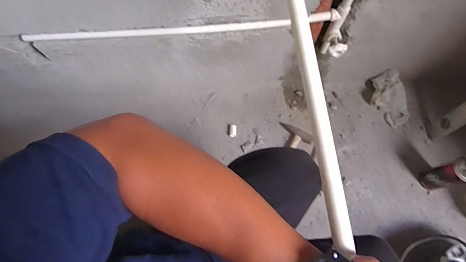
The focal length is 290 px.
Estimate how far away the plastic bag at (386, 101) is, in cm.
97.1
